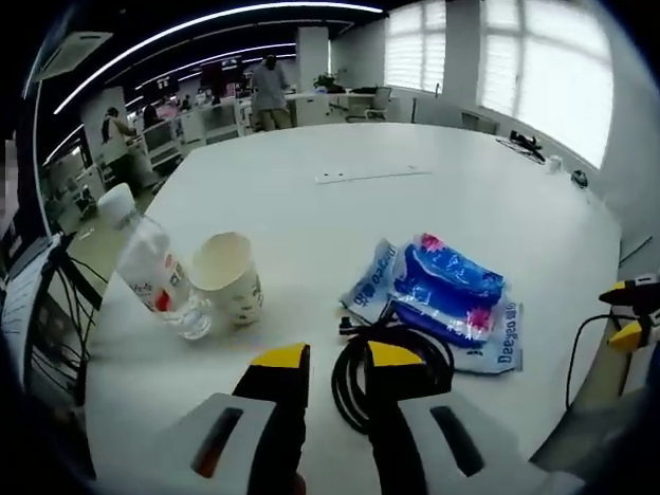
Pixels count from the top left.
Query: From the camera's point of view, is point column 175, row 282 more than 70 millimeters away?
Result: Yes
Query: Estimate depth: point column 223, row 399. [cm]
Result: About 5.9 centimeters from the camera.
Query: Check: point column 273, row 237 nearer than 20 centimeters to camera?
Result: No
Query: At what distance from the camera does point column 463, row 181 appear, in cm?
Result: I'd estimate 48.5 centimeters.
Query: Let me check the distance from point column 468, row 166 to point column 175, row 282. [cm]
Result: My estimate is 76.5 centimeters.
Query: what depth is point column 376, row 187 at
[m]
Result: Its depth is about 0.444 meters.
